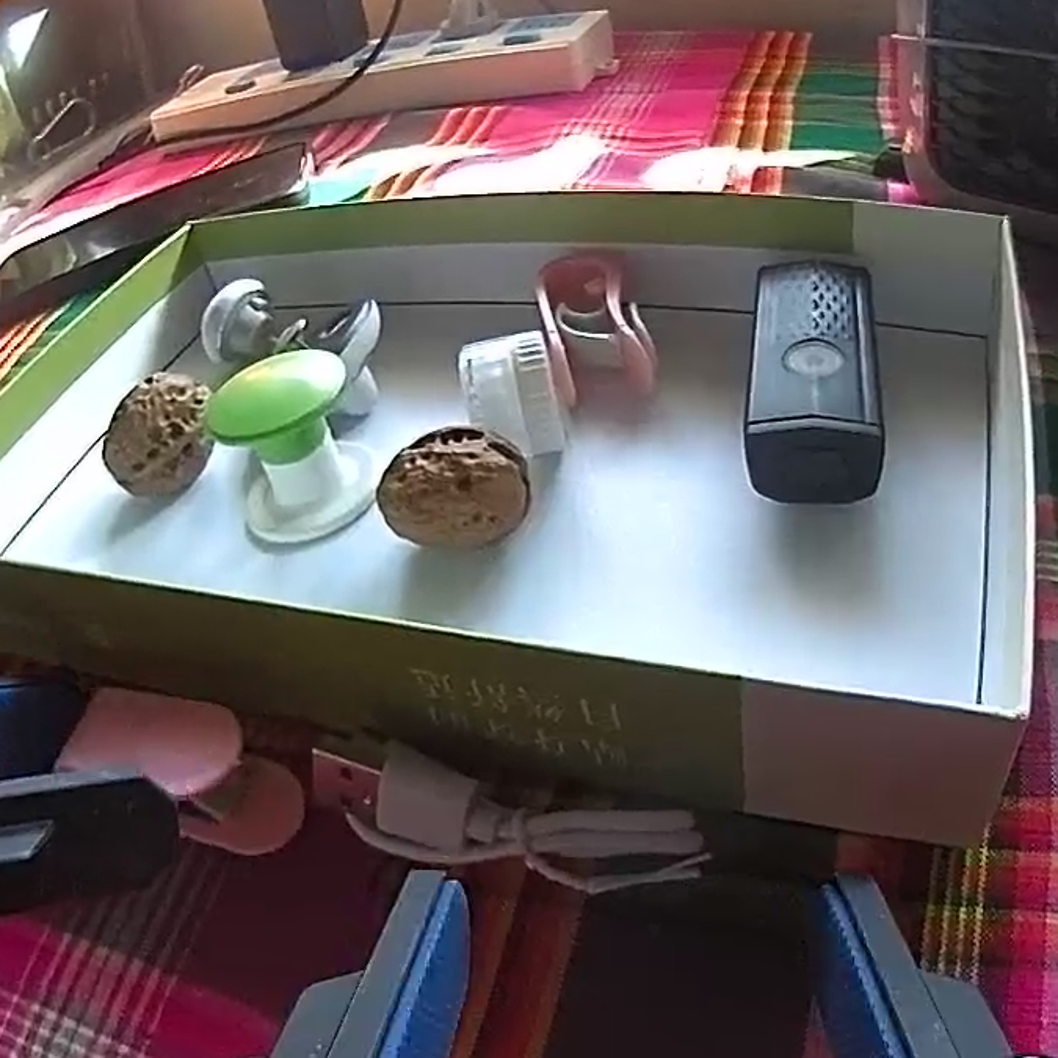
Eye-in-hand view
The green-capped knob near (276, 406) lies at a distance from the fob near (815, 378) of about 11.0cm.
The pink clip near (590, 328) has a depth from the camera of 22.2cm.
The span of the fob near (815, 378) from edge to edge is 2.6cm.
